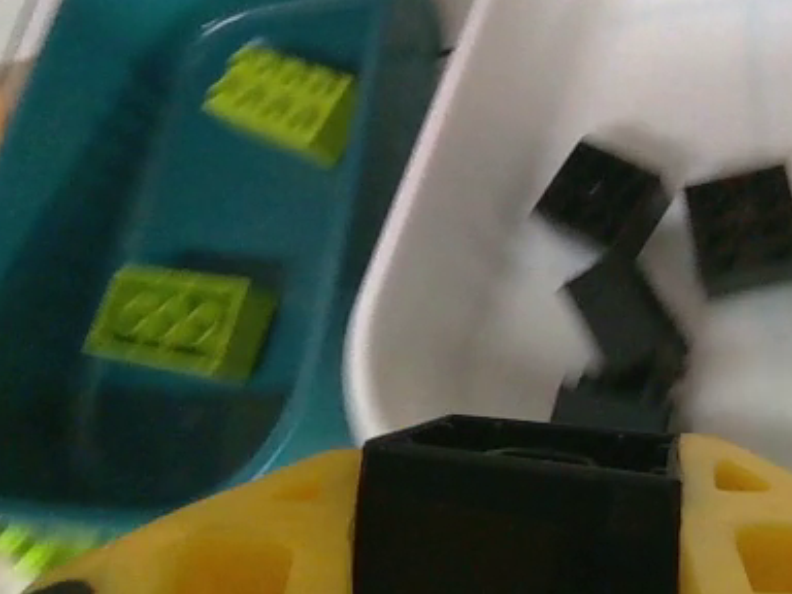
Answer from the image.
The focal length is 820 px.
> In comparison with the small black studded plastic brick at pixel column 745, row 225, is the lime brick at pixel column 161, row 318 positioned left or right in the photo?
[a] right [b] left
[b] left
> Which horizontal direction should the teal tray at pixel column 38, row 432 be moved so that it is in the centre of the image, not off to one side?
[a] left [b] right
[b] right
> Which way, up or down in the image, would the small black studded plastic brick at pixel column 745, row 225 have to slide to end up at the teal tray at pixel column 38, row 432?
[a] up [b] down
[b] down
